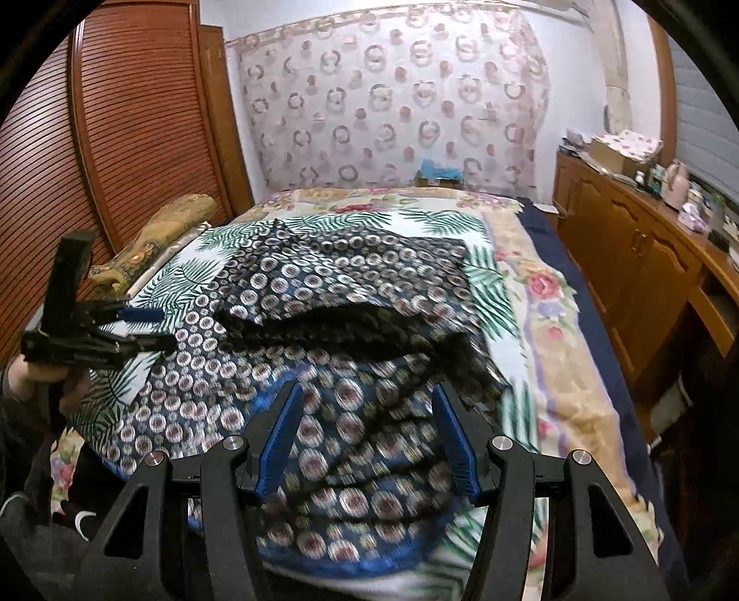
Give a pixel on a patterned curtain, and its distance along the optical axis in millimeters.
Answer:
(393,102), 1522 millimeters

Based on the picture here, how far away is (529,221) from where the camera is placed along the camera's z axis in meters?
1.02

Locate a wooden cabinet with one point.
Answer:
(638, 250)

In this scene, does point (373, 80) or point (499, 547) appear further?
point (373, 80)

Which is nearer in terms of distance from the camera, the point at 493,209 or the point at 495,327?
the point at 495,327

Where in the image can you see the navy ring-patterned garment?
[333,296]

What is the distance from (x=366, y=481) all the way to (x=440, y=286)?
157mm

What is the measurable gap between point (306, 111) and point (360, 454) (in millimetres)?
2207

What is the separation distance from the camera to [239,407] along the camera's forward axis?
179 mm

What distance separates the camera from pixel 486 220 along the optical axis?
3.332ft

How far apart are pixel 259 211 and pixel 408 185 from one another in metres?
1.13

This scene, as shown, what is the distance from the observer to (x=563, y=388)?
45.5 centimetres

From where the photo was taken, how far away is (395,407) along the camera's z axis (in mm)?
158

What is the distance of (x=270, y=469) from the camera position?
0.234 ft

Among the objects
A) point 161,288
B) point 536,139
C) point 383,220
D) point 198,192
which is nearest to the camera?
point 161,288

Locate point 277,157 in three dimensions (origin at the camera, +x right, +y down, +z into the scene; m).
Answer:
(-0.710, -1.253, 1.953)

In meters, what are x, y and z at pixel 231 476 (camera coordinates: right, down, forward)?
(-0.035, 0.040, 0.061)

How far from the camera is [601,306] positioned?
3.677 feet

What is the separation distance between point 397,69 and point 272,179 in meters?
1.29

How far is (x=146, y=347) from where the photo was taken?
0.643ft

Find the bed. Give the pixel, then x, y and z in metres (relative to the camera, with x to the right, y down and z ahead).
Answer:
[568,370], at (0.407, 0.105, 0.485)
